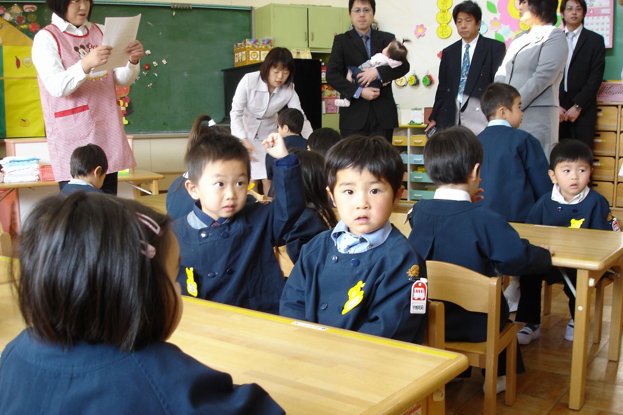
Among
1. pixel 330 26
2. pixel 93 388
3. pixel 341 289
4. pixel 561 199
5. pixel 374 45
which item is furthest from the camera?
pixel 330 26

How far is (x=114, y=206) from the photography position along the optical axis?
2.37 feet

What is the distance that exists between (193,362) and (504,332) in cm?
153

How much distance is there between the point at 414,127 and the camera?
6.98 metres

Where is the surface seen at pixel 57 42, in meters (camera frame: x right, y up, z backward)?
(-1.10, 0.72, -2.79)

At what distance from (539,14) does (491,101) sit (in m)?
0.87

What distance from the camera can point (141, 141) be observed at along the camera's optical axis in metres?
6.99

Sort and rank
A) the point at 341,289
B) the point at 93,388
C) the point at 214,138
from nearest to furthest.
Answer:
the point at 93,388 → the point at 341,289 → the point at 214,138

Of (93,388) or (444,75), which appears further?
(444,75)

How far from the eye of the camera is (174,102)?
280 inches

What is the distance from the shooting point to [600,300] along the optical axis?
2849 mm

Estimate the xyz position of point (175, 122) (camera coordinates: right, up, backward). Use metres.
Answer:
(-1.52, 0.95, -7.15)

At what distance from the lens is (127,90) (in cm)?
677

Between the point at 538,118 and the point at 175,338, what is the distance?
3160mm

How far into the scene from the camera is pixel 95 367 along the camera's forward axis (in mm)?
707

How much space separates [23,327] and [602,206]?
2470mm

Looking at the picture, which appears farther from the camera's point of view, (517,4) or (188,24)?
(188,24)

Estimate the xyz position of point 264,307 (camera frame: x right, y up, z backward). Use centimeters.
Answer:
(-14, -30, -195)

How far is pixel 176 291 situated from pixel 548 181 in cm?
268

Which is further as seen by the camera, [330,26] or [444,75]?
[330,26]

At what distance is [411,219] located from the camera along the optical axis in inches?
87.0

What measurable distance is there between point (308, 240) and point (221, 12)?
18.7 feet

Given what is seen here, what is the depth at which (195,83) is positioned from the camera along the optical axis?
7179mm
